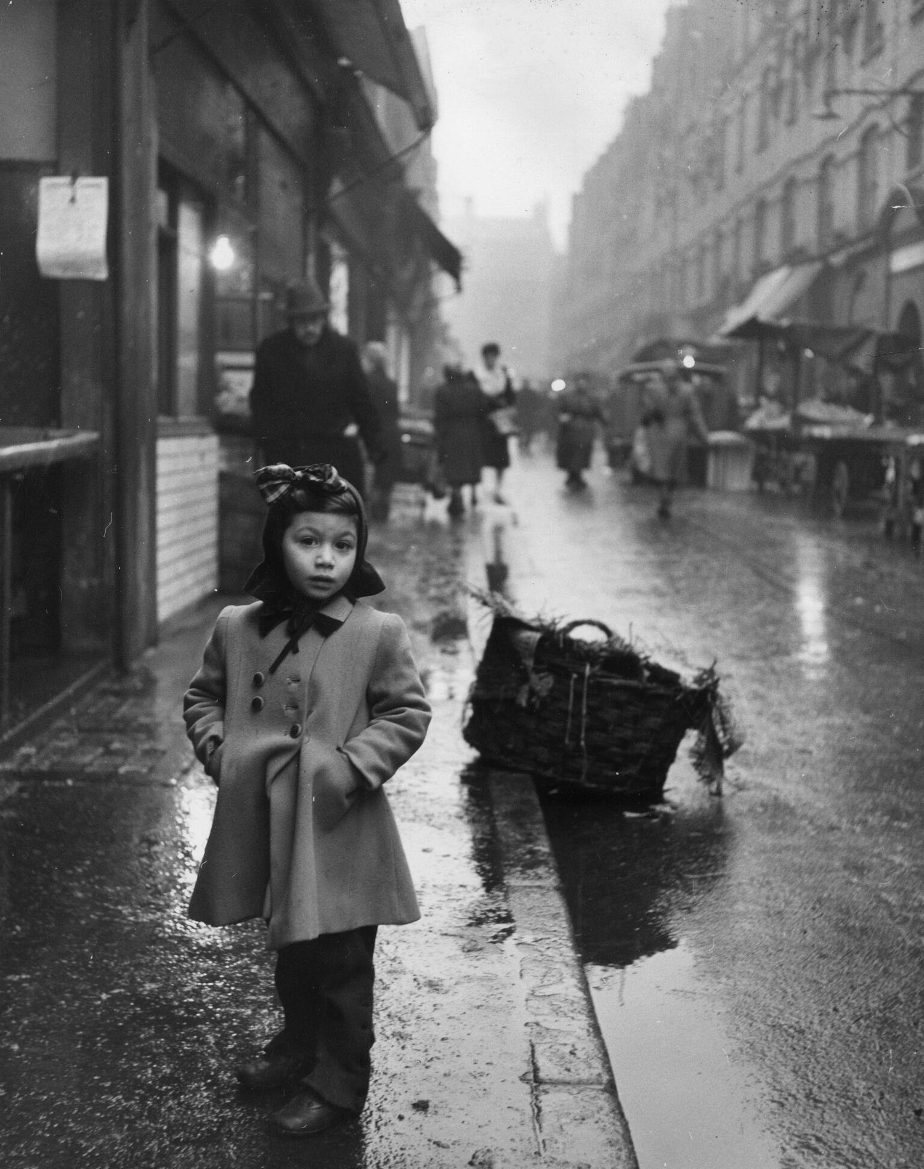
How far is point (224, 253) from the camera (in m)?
11.312
